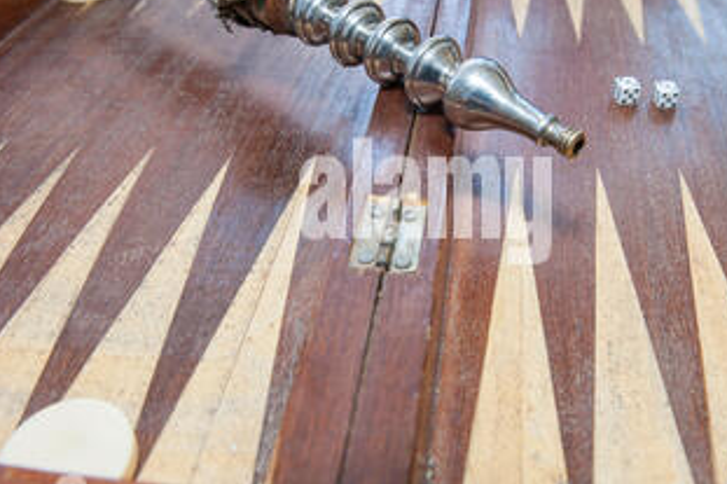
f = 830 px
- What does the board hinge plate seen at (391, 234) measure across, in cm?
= 2.3
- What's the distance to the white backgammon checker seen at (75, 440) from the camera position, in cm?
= 20.5
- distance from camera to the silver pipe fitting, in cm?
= 25.4
